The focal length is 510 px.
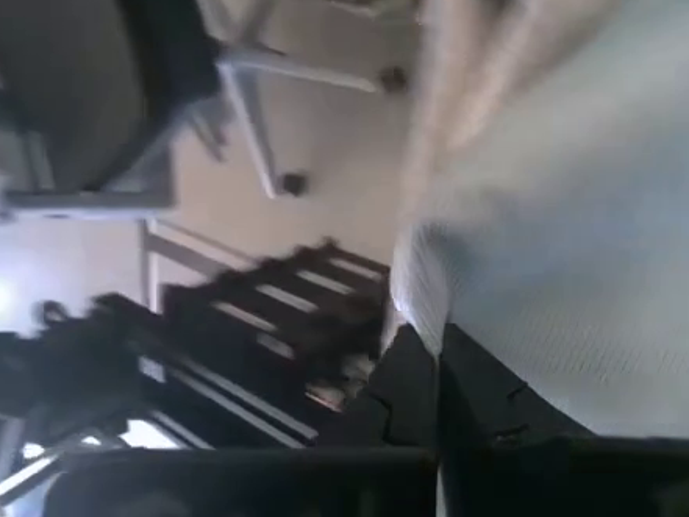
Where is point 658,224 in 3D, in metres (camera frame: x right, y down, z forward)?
(0.083, -0.009, 0.130)

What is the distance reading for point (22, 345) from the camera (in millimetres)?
302

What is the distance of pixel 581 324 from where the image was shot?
130 mm

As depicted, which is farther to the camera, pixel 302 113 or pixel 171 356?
pixel 302 113

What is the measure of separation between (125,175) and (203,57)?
229mm

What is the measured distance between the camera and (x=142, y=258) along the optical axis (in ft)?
6.13

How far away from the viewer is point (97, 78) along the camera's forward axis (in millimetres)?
753

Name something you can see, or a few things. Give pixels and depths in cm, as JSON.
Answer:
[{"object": "light cloth", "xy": [681, 241], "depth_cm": 12.9}]

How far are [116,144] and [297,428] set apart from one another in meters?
0.64

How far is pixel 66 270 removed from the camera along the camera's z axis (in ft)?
7.34

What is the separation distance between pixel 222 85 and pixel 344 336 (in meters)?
0.58

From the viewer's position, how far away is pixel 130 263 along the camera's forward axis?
6.313ft

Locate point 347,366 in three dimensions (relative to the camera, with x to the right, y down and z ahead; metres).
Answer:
(0.003, 0.071, 0.333)

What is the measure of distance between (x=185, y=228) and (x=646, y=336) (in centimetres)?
165.0

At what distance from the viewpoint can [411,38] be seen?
1026 millimetres

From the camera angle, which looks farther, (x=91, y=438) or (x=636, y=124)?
(x=91, y=438)

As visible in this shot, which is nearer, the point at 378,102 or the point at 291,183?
the point at 378,102

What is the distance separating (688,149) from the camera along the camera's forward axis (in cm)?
12.6
